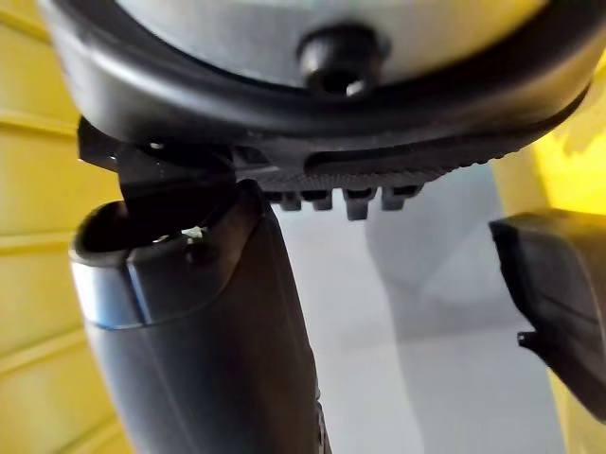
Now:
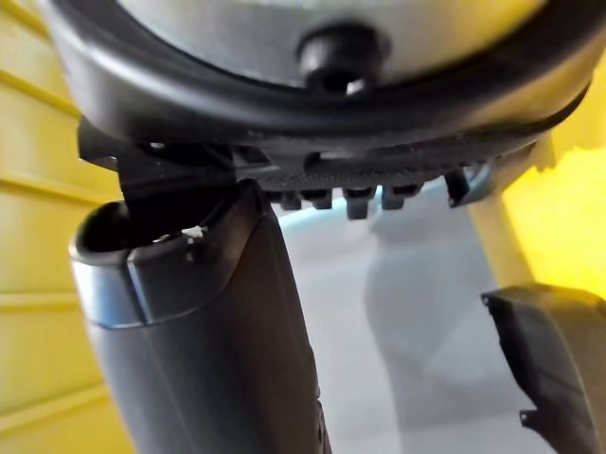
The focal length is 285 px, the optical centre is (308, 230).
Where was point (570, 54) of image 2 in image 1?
on the gripper
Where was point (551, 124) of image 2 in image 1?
on the gripper
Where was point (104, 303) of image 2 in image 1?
on the gripper
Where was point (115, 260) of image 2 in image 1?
on the gripper
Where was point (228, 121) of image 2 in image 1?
on the gripper
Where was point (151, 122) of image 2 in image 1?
on the gripper
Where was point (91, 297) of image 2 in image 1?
on the gripper
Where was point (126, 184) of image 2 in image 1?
on the gripper
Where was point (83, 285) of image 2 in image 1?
on the gripper
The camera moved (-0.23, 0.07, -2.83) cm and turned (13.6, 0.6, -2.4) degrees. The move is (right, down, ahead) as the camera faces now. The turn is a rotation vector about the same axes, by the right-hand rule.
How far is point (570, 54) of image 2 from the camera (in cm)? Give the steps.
Match in image 1: it moves with the camera, so can't triangulate
Depth by eye: about 5.2 cm
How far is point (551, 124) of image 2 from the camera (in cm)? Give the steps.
Match in image 1: it moves with the camera, so can't triangulate
Depth by eye: about 7.1 cm
